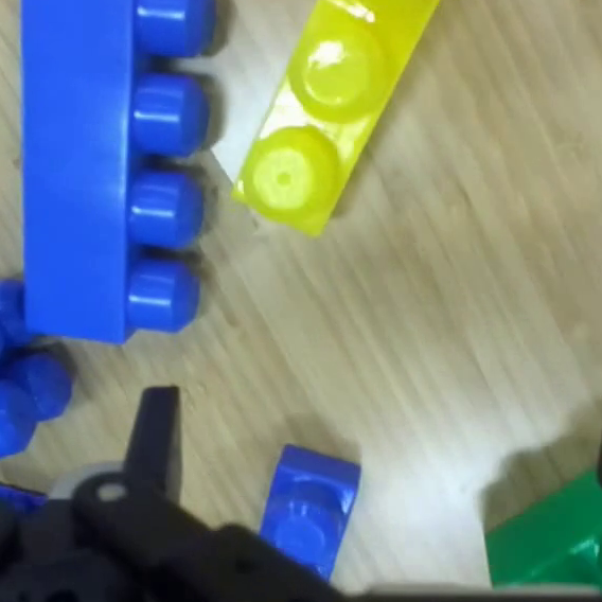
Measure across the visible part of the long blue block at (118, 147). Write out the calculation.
True size: about 6.1 cm
Opposite edges: (22, 147), (201, 147)
Size in pixels = 201 - 22 = 179 px
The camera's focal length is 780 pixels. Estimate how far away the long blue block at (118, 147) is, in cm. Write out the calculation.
Depth = focal length * true size / size in pixels = 780 * 6.1 / 179 = 26.6 cm
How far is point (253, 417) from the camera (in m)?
0.31
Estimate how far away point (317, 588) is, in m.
0.09
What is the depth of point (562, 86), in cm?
24.9
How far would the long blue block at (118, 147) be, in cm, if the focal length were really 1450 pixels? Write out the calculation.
Depth = focal length * true size / size in pixels = 1450 * 6.1 / 179 = 49.4 cm
